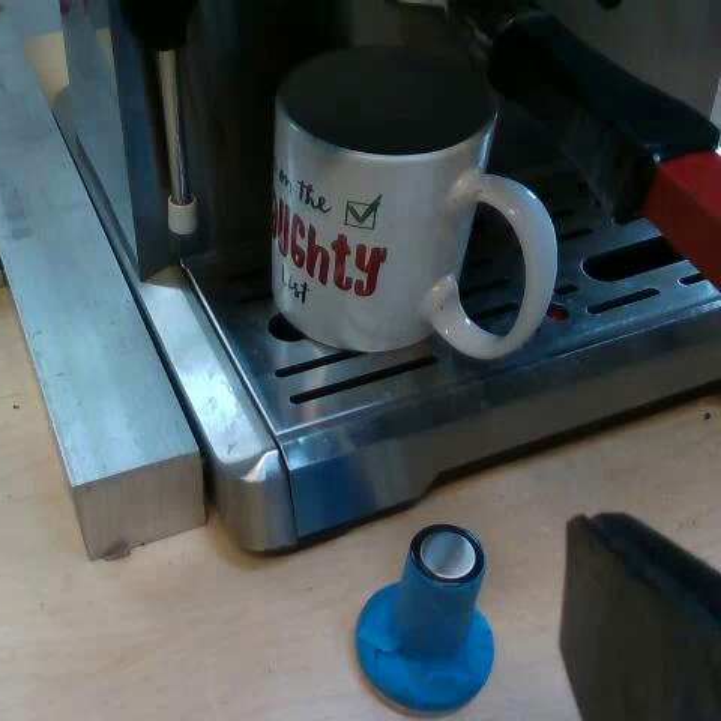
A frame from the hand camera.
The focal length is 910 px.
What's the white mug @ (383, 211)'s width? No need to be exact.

about 10 centimeters

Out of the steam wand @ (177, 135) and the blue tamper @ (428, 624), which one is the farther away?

the steam wand

